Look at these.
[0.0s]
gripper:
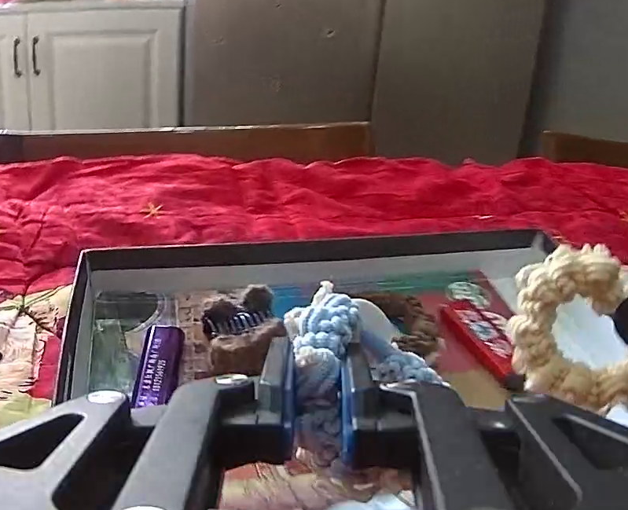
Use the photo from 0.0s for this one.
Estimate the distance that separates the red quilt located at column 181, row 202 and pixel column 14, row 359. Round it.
I'd say 0.21 m.
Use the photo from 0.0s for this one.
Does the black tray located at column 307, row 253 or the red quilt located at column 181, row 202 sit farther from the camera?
That would be the red quilt.
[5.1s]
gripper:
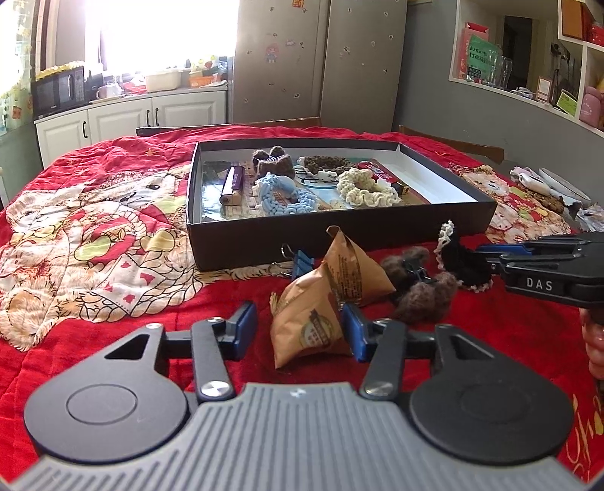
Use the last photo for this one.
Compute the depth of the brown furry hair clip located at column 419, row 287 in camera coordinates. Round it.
Around 0.16 m.
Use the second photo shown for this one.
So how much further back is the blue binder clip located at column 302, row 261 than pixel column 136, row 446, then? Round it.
0.17 m more distance.
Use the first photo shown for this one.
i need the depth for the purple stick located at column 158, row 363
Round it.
The depth is 0.29 m.
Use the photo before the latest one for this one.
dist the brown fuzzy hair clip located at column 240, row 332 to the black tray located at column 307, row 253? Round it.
approx 0.09 m
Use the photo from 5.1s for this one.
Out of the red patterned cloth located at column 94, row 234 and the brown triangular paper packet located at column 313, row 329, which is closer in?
I'd say the brown triangular paper packet.
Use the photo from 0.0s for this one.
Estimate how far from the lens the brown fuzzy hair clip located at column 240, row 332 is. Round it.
I'd say 0.29 m.
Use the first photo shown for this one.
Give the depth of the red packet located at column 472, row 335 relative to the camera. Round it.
It's 0.34 m away.
